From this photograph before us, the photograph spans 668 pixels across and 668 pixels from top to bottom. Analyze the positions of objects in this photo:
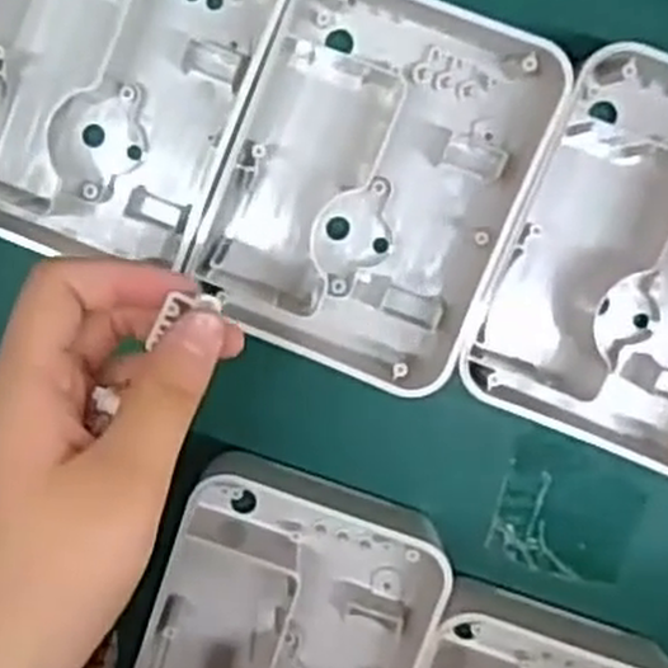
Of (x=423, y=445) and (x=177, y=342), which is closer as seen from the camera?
(x=177, y=342)

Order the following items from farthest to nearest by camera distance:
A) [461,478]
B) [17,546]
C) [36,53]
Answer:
[461,478] > [36,53] > [17,546]

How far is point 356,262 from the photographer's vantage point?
38.2 centimetres

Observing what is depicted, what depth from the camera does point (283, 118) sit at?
0.379 metres

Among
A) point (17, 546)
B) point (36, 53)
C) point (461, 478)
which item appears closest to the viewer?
point (17, 546)

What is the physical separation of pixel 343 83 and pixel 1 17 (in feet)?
0.415

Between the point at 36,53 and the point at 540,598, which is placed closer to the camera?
the point at 36,53

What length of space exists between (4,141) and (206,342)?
0.158m

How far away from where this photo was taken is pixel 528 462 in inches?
15.99

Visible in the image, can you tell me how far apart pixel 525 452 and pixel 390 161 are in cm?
12.4

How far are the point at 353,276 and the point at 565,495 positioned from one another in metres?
0.120

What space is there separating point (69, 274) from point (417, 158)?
0.158 meters

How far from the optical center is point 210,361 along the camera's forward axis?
0.268 metres

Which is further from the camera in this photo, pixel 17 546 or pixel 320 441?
pixel 320 441

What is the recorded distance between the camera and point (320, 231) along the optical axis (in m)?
0.382

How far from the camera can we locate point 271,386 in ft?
1.333

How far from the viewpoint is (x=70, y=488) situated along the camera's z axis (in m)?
0.250

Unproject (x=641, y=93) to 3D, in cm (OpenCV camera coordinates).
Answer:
(10.8, -8.6, 37.5)

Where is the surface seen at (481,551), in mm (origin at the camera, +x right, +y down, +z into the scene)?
(56, 84, 409)

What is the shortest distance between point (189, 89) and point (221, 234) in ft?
0.186

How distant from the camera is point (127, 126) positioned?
377 millimetres

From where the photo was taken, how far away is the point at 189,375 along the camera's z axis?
0.265 metres

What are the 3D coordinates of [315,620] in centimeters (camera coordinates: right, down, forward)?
(-0.8, 11.3, 40.7)
